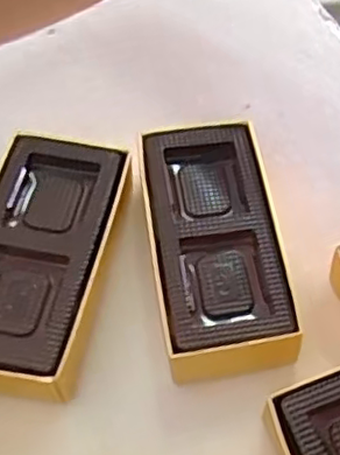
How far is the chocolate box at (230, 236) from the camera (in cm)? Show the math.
Opposite edges: (197, 126), (240, 374)
Physical size ~ 11.4 cm
Size in the image = sqrt((240 - 197)**2 + (374 - 126)**2) = 252 px
Focal length ~ 700 px
Distance = focal length * physical size / size in the image = 700 * 11.4 / 252 = 31.7 cm
